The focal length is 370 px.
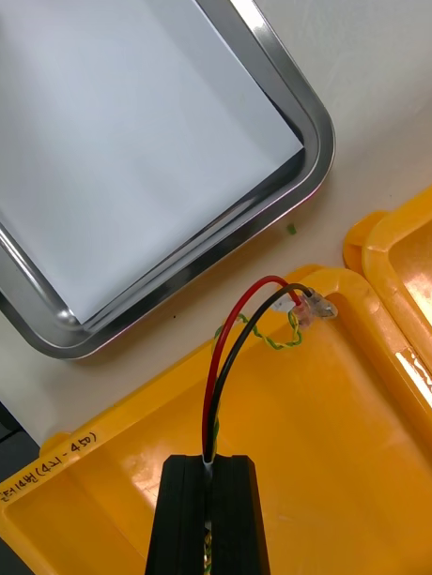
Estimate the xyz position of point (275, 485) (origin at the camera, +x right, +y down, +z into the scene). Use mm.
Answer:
(50, 167, 311)

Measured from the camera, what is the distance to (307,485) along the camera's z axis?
1.015ft

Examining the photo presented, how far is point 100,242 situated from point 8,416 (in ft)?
0.593

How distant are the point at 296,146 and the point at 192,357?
0.511 ft

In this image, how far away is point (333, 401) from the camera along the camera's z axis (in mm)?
294

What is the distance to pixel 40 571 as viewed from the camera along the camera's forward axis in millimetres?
263

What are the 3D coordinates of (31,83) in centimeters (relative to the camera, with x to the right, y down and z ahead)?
(-13.2, -14.6, 25.9)

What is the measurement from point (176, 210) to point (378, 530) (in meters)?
0.315

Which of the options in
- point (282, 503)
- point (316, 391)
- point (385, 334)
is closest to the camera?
point (385, 334)

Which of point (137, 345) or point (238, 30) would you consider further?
point (137, 345)

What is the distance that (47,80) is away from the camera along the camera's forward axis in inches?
10.18

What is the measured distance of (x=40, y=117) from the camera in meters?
0.264

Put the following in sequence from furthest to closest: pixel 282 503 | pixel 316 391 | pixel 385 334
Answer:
pixel 282 503, pixel 316 391, pixel 385 334

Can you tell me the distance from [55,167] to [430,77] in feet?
0.878

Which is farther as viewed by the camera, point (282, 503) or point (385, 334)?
point (282, 503)

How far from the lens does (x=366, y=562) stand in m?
0.321

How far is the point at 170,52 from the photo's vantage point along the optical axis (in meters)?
0.250

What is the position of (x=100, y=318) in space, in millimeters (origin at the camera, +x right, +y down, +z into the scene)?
(-87, 23, 279)

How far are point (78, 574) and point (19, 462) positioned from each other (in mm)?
108

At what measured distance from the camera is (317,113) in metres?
0.225

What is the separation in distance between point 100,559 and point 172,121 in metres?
0.349

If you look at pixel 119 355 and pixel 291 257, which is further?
pixel 119 355

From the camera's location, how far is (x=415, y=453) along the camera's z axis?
0.977 feet
